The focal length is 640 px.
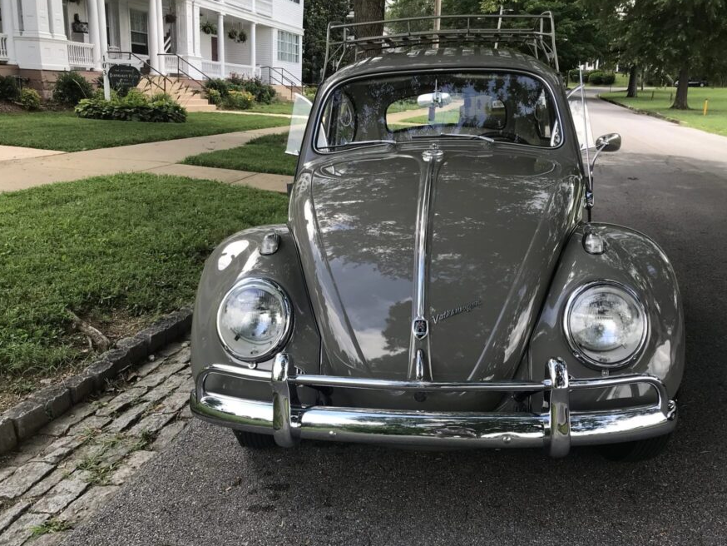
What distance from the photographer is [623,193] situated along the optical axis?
9.70 m

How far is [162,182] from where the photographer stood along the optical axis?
7771 mm

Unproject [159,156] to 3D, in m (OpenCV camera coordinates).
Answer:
(-3.23, -1.84, 10.20)

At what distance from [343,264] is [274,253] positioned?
35cm

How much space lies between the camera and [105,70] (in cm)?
1638

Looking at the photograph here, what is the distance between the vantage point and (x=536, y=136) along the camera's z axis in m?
3.83

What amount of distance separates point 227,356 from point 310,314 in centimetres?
37

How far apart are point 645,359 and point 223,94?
77.0 feet

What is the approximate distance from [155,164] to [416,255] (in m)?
7.72

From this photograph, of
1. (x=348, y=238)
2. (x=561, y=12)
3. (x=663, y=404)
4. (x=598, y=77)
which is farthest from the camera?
(x=598, y=77)

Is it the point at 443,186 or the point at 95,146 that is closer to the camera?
the point at 443,186

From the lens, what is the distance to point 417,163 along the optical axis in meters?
3.32

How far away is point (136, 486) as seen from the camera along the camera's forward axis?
2.78m

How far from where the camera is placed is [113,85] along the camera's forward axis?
17.4 meters

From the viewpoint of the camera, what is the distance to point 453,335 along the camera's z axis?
2437mm

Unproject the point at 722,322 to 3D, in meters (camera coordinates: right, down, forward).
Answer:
(2.57, 0.35, 4.60)

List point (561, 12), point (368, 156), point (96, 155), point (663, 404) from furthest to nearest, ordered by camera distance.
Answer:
1. point (561, 12)
2. point (96, 155)
3. point (368, 156)
4. point (663, 404)

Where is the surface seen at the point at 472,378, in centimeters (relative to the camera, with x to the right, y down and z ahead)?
(41, 39, 240)

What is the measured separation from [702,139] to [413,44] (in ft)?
56.8

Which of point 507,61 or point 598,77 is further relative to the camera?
point 598,77

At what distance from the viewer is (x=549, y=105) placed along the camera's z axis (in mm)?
3838

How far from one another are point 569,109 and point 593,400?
210 cm

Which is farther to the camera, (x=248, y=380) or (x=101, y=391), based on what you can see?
(x=101, y=391)
